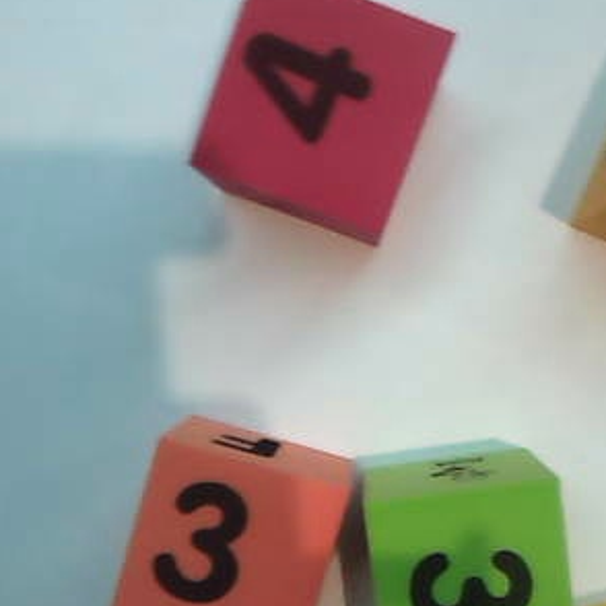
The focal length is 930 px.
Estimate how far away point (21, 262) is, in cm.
27.8
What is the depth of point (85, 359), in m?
0.281
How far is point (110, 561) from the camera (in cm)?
28.8
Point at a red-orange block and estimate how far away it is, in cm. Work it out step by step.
Location: (236, 536)
Edges: (137, 516), (325, 570)
Size in pixels = sqrt((325 - 137)^2 + (570 - 516)^2) = 196 px
Physical size: about 4.9 cm
Distance from the camera = focal length * physical size / size in pixels = 930 * 4.9 / 196 = 23.2 cm
